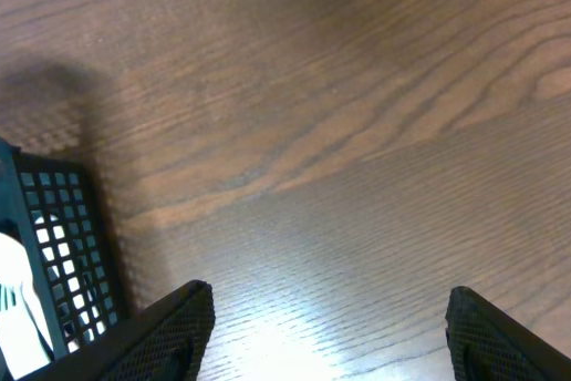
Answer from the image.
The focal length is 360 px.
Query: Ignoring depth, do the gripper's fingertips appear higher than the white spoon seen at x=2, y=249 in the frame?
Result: No
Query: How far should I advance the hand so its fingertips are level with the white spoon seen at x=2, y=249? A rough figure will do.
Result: 0.16m
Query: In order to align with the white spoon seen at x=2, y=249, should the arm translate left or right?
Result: Left
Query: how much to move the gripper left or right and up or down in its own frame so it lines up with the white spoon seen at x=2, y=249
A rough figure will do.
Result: 0.26m left; 0.10m down
